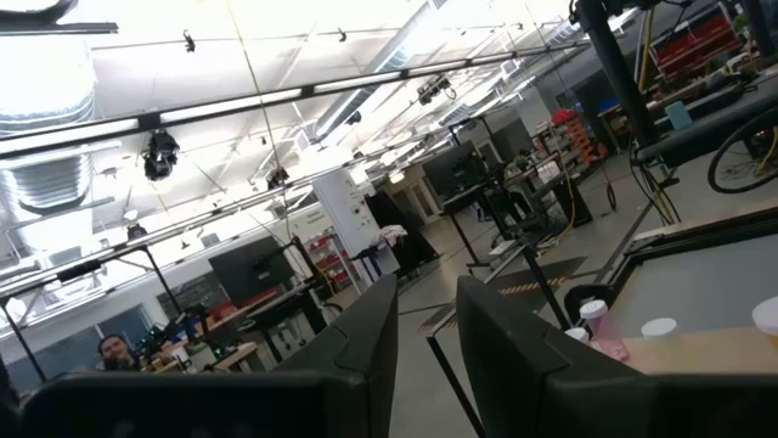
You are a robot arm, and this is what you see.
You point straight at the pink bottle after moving 20.9 cm right and 18.3 cm down.
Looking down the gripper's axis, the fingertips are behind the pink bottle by 26.7 cm.
